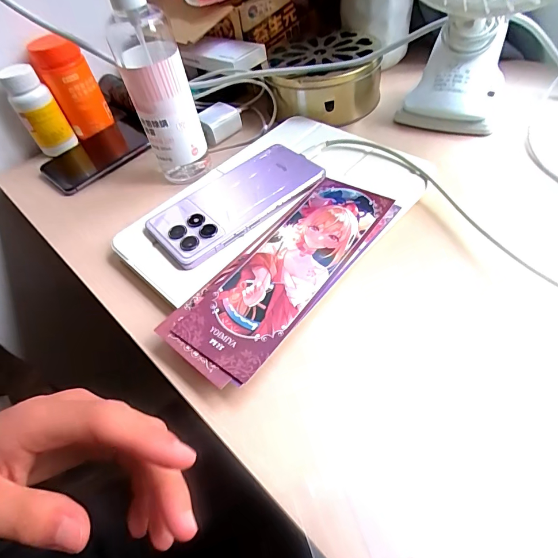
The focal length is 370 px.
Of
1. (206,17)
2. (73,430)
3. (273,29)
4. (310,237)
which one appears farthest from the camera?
(273,29)

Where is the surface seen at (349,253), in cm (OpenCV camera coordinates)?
(5.3, -1.9, 28.4)

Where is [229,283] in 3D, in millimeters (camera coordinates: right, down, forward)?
(-37, 3, 282)

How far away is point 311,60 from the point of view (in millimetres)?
415

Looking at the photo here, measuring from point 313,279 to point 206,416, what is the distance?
0.118m

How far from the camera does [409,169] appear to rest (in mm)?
339

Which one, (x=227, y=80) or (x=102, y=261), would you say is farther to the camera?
(x=227, y=80)

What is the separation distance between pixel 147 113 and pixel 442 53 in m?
0.299

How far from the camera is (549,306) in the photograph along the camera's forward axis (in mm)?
324

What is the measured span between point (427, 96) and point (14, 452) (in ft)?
1.442

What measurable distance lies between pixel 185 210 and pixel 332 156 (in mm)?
151

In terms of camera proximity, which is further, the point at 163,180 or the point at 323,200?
the point at 163,180

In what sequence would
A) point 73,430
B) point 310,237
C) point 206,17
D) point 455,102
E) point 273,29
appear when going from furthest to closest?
point 273,29 → point 206,17 → point 455,102 → point 310,237 → point 73,430

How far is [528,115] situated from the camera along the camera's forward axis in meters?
0.370

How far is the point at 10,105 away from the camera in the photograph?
16.69 inches

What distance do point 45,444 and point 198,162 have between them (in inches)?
12.30

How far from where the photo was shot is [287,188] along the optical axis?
334mm

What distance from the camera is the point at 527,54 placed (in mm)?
458

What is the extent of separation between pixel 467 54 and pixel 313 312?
304 millimetres

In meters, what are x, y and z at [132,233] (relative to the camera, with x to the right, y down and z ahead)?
(-0.130, -0.040, 0.333)

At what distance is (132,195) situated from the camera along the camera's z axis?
39.9 cm

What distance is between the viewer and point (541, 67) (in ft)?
1.500

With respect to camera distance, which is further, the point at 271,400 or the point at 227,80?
the point at 227,80
